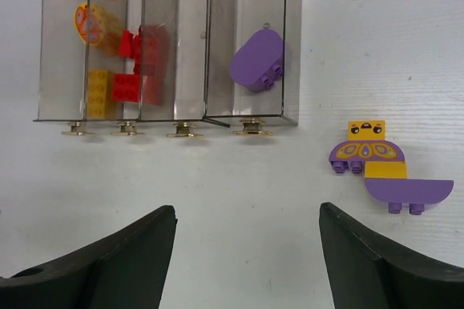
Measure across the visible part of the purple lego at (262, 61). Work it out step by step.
True span: about 5.8 cm
Edges: (241, 84), (282, 40)
Span in pixels = sqrt((282 - 241)^2 + (84 - 40)^2) = 60 px
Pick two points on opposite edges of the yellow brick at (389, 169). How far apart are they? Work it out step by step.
True span: about 3.2 cm
Edges: (364, 169), (406, 170)
Span in pixels = sqrt((406 - 364)^2 + (170 - 169)^2) = 42 px
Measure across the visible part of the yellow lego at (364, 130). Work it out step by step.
True span: about 3.1 cm
Edges: (348, 130), (385, 130)
Span in pixels = 385 - 348 = 37 px
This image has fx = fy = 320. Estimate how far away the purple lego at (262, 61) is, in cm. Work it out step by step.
Depth = focal length * true span / span in pixels = 320 * 5.8 / 60 = 30.9 cm
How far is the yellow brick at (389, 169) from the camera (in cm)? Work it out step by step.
Depth = focal length * true span / span in pixels = 320 * 3.2 / 42 = 24.4 cm
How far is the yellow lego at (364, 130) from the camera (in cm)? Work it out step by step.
Depth = focal length * true span / span in pixels = 320 * 3.1 / 37 = 26.8 cm
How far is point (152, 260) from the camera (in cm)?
11.7
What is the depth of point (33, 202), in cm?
48.2
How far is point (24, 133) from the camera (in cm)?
48.8
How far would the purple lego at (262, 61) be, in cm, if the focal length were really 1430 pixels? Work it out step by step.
Depth = focal length * true span / span in pixels = 1430 * 5.8 / 60 = 138.2 cm
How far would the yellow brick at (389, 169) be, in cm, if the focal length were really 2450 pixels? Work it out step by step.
Depth = focal length * true span / span in pixels = 2450 * 3.2 / 42 = 186.7 cm
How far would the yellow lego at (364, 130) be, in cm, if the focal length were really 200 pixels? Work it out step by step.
Depth = focal length * true span / span in pixels = 200 * 3.1 / 37 = 16.8 cm
